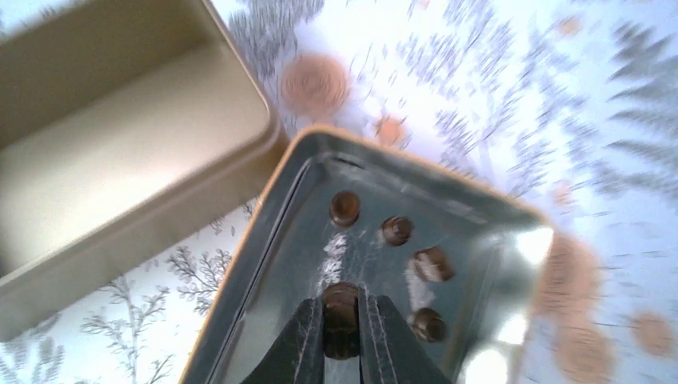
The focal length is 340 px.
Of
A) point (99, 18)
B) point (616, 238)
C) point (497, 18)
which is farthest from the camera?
point (497, 18)

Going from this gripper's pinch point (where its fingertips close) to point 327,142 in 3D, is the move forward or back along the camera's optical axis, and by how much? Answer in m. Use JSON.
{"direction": "forward", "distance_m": 0.065}

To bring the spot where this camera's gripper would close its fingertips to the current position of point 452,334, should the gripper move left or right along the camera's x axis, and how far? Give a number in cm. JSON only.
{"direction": "right", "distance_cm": 5.5}

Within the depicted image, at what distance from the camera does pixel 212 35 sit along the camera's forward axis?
0.657 ft

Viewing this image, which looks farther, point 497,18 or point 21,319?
point 497,18

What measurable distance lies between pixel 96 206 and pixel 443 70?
215 millimetres

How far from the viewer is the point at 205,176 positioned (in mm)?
137

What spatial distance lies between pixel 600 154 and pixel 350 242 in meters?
0.153

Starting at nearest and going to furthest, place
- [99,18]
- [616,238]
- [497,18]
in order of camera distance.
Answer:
[99,18], [616,238], [497,18]

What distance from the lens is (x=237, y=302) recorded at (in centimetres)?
17.2

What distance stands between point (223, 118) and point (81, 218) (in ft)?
0.313

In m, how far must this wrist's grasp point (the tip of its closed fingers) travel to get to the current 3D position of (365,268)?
0.087

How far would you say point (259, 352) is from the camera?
0.174 meters

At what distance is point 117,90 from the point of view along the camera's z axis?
0.664 feet

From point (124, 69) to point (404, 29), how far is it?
16.6cm

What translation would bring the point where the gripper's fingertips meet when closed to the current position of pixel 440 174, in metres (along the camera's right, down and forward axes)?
(0.042, -0.043, 0.054)

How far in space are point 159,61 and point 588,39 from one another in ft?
0.855

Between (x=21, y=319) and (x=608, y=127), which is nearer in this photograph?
(x=21, y=319)

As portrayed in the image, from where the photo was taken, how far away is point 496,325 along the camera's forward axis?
0.165 m

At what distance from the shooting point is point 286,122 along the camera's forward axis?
0.659 ft

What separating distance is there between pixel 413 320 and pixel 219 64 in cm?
18.2

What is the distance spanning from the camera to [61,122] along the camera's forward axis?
19.9cm

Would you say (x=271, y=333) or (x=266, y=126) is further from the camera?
(x=271, y=333)

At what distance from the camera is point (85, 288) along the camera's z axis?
170 mm

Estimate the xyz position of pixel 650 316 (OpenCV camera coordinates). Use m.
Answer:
(0.163, 0.064, 0.178)

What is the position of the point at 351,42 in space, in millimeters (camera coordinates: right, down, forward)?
(7, -94, 211)

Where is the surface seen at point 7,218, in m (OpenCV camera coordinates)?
(-0.183, 0.013, 0.188)
